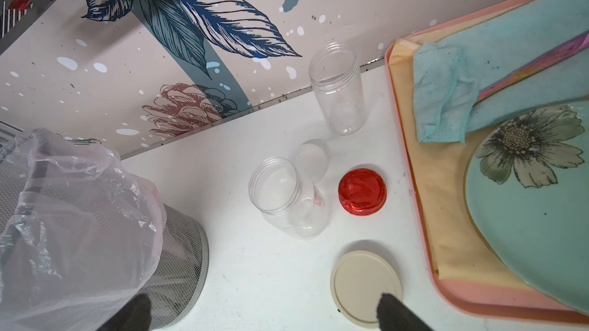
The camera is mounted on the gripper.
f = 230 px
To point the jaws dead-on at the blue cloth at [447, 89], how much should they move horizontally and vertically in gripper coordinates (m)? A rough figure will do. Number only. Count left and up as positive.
[-0.25, 0.04]
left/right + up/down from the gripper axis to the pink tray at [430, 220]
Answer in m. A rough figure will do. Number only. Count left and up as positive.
[-0.19, -0.08]
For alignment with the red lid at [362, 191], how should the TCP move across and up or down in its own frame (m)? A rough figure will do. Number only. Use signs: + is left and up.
[-0.14, -0.08]
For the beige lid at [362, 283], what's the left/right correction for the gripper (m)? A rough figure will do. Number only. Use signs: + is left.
-0.12
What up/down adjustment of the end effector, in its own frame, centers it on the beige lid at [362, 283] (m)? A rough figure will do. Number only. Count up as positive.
-0.15
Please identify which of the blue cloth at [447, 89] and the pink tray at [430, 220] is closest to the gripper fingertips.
pink tray
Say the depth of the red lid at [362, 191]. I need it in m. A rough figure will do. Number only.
0.32
